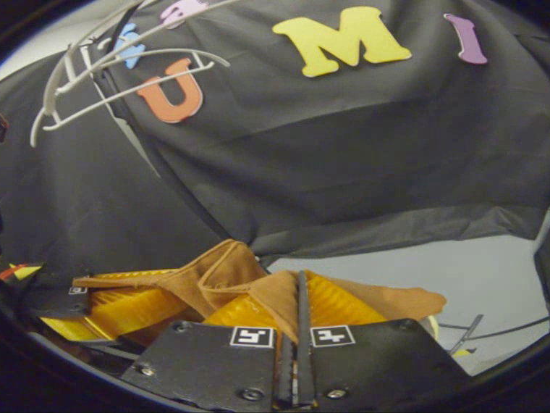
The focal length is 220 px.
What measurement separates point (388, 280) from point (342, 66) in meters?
0.96

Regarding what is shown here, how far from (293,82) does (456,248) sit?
1.04 meters

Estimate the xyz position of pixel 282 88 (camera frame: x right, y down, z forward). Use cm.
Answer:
(1.8, -46.2, 64.7)

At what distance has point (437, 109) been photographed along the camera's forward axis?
49.6 centimetres

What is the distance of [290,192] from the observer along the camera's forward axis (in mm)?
1029

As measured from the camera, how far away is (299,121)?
0.74 metres

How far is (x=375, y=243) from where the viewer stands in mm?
987

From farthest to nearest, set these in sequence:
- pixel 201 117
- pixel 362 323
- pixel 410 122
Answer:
pixel 201 117 → pixel 410 122 → pixel 362 323

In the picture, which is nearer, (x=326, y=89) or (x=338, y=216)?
(x=326, y=89)

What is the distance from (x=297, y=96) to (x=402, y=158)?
0.47 meters

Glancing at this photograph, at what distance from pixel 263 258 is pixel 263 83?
0.94 metres

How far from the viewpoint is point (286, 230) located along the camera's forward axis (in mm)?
1153

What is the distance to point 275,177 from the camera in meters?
0.98

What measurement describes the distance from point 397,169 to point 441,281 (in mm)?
573

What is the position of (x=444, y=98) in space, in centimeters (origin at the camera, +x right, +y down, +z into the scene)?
(54.9, -41.2, 44.8)

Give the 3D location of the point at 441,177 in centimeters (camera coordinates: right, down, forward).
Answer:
(69.6, -14.1, 71.2)

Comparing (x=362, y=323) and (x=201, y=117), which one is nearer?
(x=362, y=323)

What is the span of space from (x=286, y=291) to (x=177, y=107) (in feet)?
3.26

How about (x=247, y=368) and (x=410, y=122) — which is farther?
(x=410, y=122)

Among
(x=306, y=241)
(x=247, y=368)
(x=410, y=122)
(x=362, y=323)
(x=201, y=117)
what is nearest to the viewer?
(x=247, y=368)

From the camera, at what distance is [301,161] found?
0.88 meters

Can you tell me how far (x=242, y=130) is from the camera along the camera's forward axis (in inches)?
33.11

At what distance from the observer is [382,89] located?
537mm
